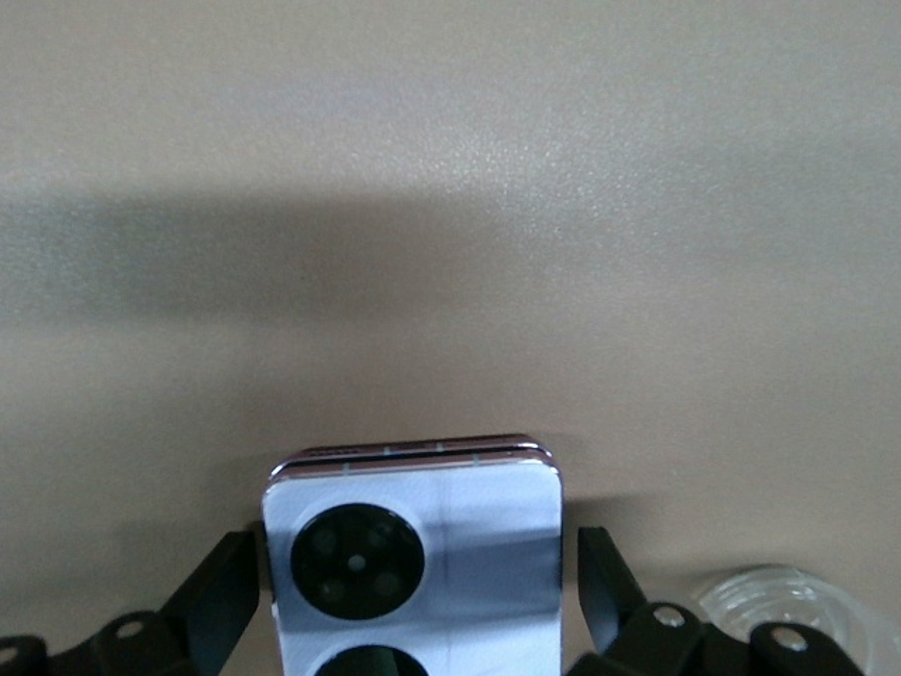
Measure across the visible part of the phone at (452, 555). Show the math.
Actual size ≈ 7.3 cm
Opposite edges: (269, 555), (561, 555)
Apparent size = 561 − 269 = 292 px
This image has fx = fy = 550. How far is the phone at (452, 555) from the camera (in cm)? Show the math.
Depth = focal length × actual size / apparent size = 550 × 7.3 / 292 = 13.8 cm
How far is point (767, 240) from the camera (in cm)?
13.8
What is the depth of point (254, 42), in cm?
11.9
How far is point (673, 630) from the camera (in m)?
0.10
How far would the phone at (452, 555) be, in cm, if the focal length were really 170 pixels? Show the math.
Depth = focal length × actual size / apparent size = 170 × 7.3 / 292 = 4.2 cm
